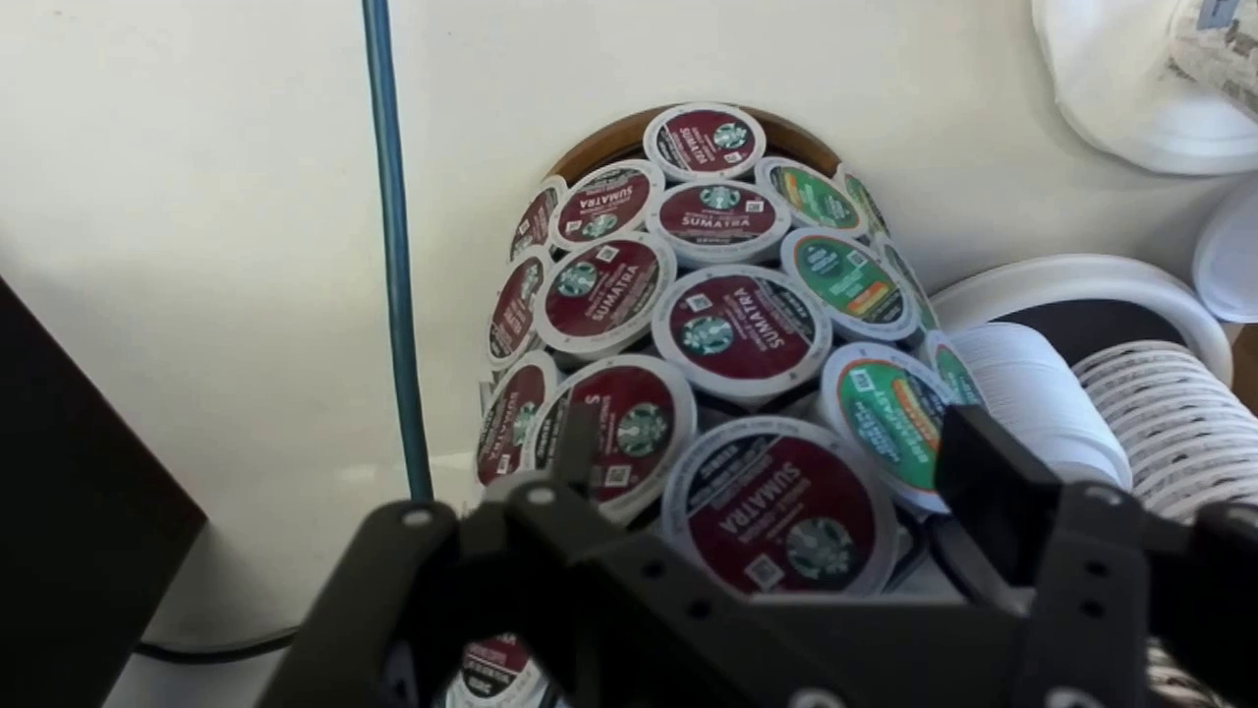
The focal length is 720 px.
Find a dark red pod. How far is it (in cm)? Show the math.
Position in the image: (781, 516)
Endpoints: (662, 507), (892, 505)
Size in the image = √((892 - 662)² + (507 - 505)²) = 230 px
True size ≈ 5.1 cm
Distance from the camera = focal length × true size / size in the image = 720 × 5.1 / 230 = 16.0 cm
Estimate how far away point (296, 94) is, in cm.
33.5
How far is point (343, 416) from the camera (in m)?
0.466
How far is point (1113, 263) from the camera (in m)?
0.382
